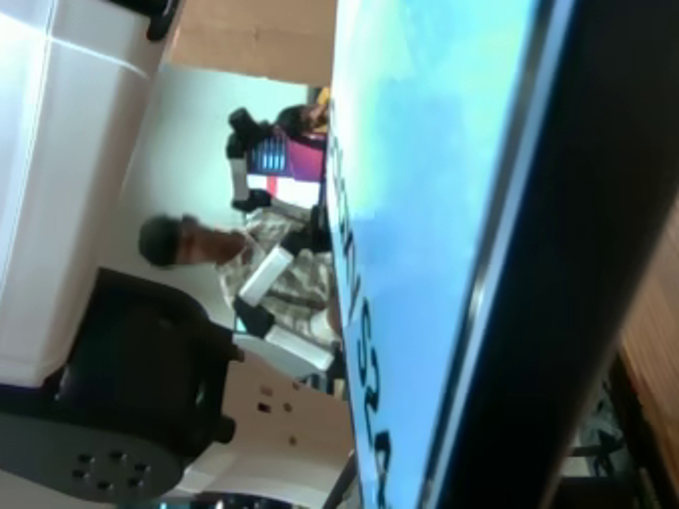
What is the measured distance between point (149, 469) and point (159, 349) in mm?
55

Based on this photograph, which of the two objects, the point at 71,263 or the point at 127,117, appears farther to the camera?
the point at 71,263

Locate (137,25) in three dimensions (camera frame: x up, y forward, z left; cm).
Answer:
(6.6, 19.5, 5.7)

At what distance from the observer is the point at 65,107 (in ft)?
0.704

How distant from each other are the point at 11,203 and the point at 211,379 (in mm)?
126

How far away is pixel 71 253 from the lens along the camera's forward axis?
253 millimetres

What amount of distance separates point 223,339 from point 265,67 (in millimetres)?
559

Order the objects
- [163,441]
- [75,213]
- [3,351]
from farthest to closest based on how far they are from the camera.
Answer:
[163,441] → [3,351] → [75,213]

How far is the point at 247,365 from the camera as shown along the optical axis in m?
0.344

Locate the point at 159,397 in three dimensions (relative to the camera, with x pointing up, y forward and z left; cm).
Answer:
(-6.3, 30.4, 7.8)

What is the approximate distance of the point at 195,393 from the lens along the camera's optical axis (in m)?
0.315

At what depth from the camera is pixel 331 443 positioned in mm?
351

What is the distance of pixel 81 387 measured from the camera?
0.964 ft

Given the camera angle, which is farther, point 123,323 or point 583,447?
point 583,447

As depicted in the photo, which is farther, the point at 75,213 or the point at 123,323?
the point at 123,323

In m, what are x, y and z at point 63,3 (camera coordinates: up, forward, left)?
(0.071, 0.193, 0.077)

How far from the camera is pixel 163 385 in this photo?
307mm

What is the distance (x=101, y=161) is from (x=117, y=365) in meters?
0.108

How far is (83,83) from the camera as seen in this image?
209 millimetres

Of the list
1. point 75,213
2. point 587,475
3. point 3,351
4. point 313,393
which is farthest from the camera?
point 587,475

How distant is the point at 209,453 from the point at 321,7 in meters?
0.598

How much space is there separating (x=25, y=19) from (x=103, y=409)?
6.51 inches

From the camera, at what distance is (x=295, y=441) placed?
0.341 meters
